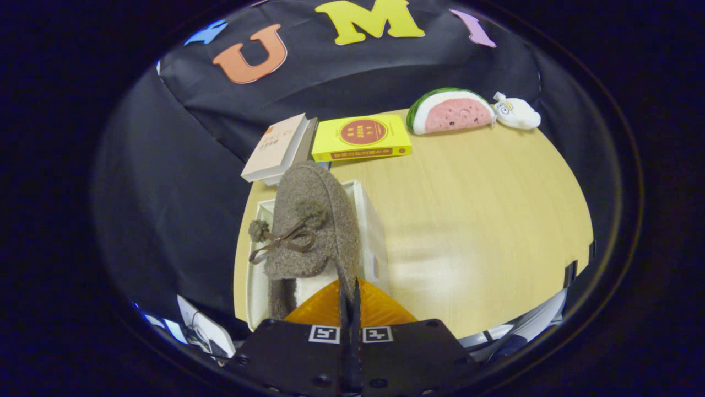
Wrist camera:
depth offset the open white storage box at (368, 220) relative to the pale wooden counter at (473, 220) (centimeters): -8.1
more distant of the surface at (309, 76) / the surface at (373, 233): surface at (309, 76)
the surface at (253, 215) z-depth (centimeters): 49.0
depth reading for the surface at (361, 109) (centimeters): 65.9
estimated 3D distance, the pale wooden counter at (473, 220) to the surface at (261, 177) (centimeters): 54.0
